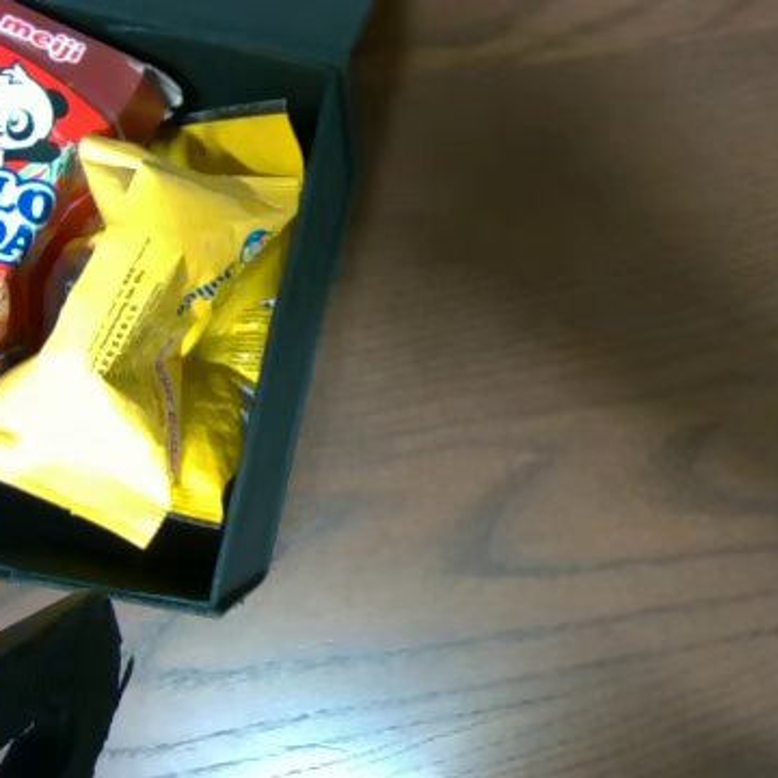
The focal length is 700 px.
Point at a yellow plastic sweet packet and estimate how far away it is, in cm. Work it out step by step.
Pixel: (72, 431)
Edges: (40, 495), (188, 171)
Size in the image = √((188 - 40)² + (495 - 171)²) = 356 px
Physical size ≈ 10.3 cm
Distance from the camera = focal length × physical size / size in the image = 700 × 10.3 / 356 = 20.3 cm
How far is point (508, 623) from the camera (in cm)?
29.2
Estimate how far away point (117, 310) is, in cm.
19.0
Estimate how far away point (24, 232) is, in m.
0.208
